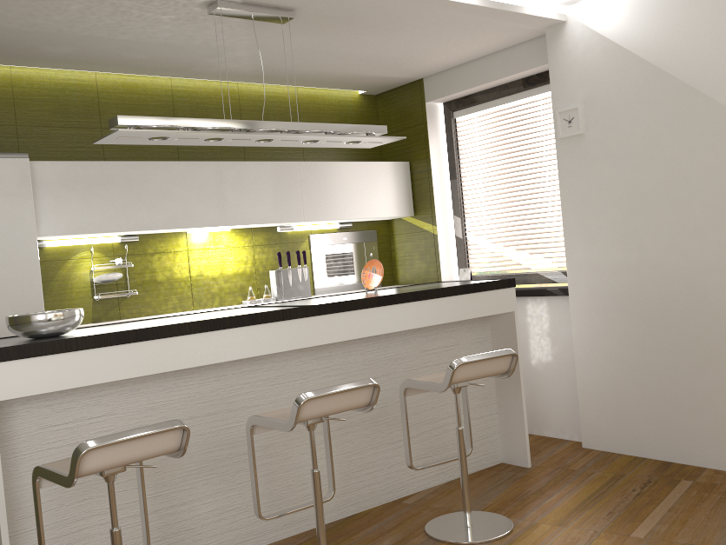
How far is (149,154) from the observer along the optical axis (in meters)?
5.13

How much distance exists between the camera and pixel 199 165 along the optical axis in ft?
16.3

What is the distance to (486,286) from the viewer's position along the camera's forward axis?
4447mm

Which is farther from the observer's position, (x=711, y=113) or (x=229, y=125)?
(x=711, y=113)

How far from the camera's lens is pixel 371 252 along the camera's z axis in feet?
20.5

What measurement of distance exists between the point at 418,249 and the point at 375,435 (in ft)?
7.52

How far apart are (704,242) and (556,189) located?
127 centimetres

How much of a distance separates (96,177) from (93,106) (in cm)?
62

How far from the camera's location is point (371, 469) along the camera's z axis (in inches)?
163

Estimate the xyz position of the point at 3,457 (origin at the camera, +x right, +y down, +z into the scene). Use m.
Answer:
(-1.42, 0.73, 2.99)

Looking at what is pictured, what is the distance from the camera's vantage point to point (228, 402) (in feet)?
11.9

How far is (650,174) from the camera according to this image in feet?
14.5

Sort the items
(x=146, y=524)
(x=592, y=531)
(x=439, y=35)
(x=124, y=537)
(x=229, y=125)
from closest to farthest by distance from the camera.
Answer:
(x=146, y=524) < (x=124, y=537) < (x=592, y=531) < (x=229, y=125) < (x=439, y=35)

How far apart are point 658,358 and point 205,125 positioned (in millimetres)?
2854

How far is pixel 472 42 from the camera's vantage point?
16.5 feet

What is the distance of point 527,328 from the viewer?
5.36 m

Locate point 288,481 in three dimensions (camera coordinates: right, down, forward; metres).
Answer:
(-0.37, 1.03, 3.81)

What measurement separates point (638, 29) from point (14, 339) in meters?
3.66

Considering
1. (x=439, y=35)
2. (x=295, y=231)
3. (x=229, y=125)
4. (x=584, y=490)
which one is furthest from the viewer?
(x=295, y=231)

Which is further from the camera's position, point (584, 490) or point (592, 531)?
point (584, 490)

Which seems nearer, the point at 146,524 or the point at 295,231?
the point at 146,524

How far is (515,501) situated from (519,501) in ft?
0.09

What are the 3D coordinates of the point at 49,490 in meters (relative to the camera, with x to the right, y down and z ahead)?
(-1.28, 0.89, 3.10)
